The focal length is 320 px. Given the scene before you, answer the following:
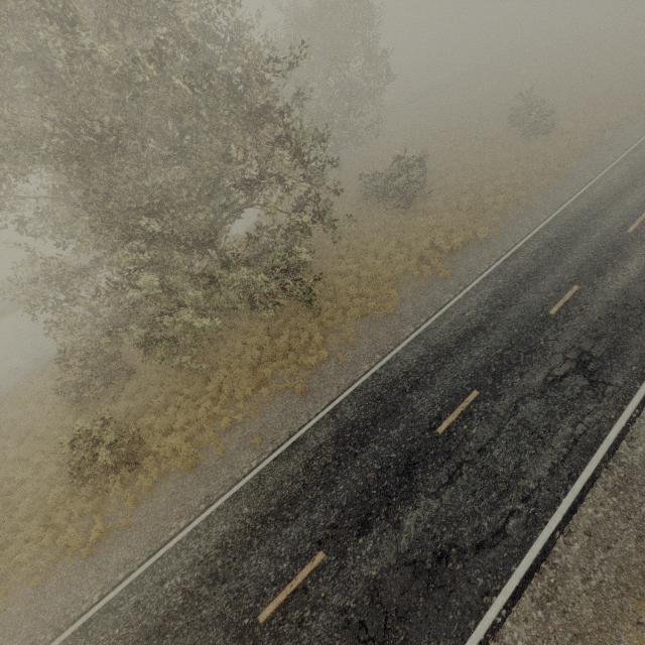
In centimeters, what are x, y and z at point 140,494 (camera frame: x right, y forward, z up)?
(-692, 1227, -654)

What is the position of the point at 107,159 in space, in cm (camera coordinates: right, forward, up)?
(-716, 1073, 541)

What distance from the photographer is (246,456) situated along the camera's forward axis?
40.6 ft

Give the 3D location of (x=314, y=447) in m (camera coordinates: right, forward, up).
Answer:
(-0.27, 11.73, -4.56)

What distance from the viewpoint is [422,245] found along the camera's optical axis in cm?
2009

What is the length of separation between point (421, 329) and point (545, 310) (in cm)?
510

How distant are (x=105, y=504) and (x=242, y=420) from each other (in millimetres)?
5824

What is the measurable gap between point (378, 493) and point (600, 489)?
616cm

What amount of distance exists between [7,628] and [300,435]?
418 inches

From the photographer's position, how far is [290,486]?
35.8 feet

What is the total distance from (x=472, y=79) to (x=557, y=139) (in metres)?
31.9

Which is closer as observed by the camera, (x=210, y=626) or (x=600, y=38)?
(x=210, y=626)

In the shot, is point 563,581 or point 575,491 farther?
point 575,491

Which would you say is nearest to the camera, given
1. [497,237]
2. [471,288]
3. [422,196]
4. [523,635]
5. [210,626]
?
[523,635]

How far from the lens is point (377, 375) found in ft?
44.1

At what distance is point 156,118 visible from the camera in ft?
38.1

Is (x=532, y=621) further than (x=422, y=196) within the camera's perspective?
No

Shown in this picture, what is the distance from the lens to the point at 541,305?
45.7ft

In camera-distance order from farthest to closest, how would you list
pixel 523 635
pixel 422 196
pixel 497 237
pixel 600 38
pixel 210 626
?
pixel 600 38 → pixel 422 196 → pixel 497 237 → pixel 210 626 → pixel 523 635

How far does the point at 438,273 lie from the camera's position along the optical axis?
1759cm

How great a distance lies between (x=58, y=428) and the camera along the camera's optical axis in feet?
52.8

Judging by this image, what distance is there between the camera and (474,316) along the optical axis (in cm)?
1444
